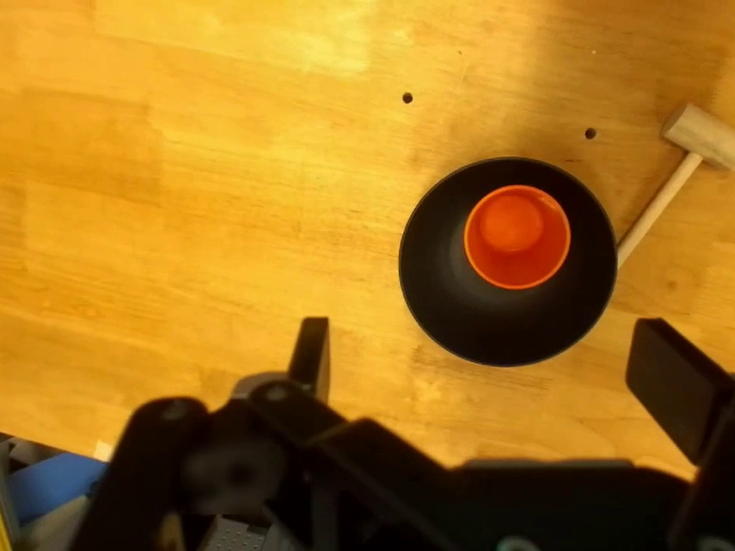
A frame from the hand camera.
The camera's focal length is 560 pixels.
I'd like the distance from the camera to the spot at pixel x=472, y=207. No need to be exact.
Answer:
501 mm
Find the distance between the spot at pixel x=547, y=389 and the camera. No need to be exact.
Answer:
532 mm
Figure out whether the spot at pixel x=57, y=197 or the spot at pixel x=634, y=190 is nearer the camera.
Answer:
The spot at pixel x=634, y=190
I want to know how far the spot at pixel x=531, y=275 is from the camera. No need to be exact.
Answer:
466 mm
